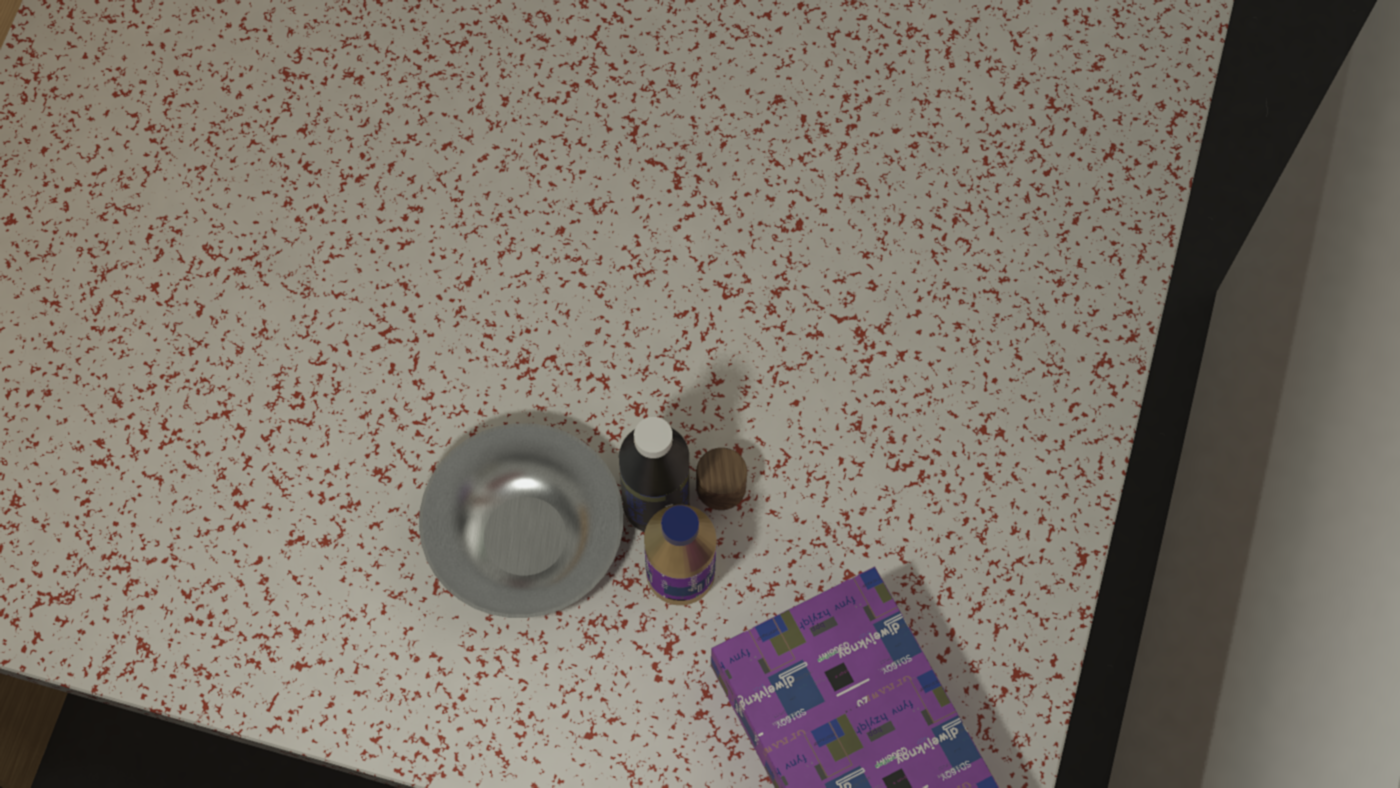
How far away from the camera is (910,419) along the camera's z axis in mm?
1966

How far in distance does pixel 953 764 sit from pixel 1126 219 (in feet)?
1.785

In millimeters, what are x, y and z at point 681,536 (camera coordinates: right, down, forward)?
(-15, 113, 1783)

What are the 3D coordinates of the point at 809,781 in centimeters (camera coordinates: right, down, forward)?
(8.7, 30.8, 179.1)

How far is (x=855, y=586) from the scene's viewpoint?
1849 millimetres

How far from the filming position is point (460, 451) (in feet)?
6.243

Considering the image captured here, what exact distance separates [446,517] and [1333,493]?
731 mm

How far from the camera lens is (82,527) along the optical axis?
192.7cm

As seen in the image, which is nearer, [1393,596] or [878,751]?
[1393,596]

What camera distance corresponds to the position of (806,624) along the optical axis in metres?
1.837

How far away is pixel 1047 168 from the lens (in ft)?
6.737

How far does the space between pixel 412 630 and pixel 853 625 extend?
0.372 m

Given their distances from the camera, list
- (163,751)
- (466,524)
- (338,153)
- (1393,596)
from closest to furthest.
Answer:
(1393,596), (466,524), (338,153), (163,751)

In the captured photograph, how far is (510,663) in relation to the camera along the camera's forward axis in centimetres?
188.7

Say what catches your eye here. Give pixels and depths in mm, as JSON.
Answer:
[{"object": "cylinder", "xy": [721, 478], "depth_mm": 1901}, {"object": "bowl", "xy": [521, 520], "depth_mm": 1927}]

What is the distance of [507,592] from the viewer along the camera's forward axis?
189.8cm

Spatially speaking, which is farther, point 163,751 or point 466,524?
point 163,751

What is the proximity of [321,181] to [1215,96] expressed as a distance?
1.453 meters
